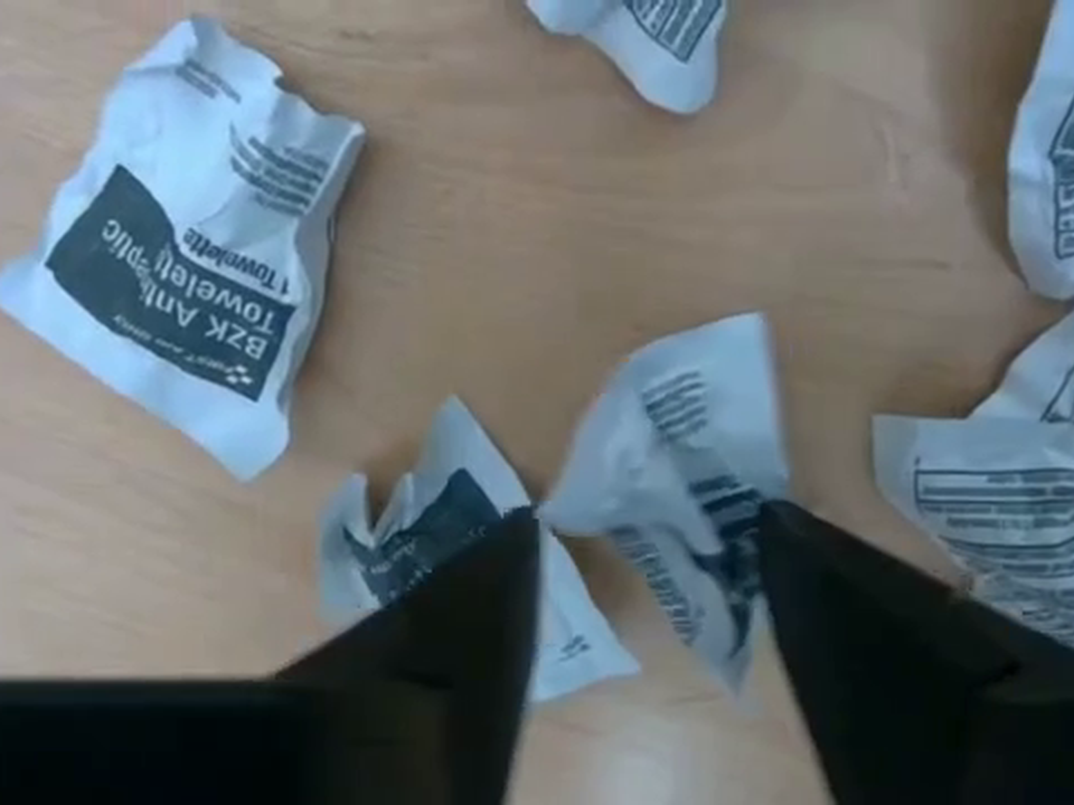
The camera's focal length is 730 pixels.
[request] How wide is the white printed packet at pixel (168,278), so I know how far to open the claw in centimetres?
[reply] 3.9
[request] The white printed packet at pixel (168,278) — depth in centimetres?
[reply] 10.3
